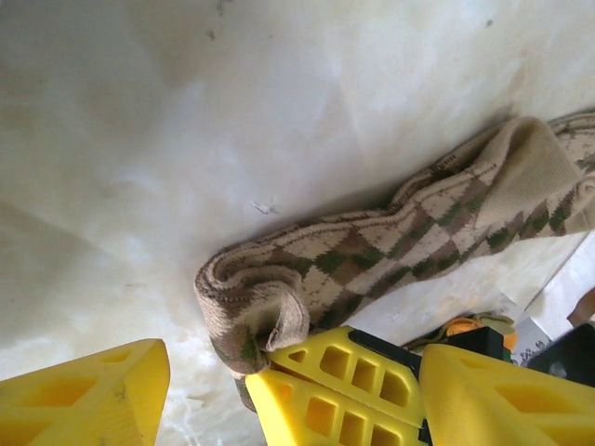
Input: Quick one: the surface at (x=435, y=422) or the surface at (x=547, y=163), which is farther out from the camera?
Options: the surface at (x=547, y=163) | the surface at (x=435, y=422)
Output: the surface at (x=547, y=163)
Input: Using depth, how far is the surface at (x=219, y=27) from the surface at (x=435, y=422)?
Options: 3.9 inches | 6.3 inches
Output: 3.9 inches
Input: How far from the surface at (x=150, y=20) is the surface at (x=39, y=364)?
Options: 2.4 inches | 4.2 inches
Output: 4.2 inches
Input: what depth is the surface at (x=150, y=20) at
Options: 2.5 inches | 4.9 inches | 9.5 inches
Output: 2.5 inches
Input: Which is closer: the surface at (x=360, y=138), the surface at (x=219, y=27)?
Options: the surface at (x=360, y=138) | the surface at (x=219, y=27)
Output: the surface at (x=219, y=27)
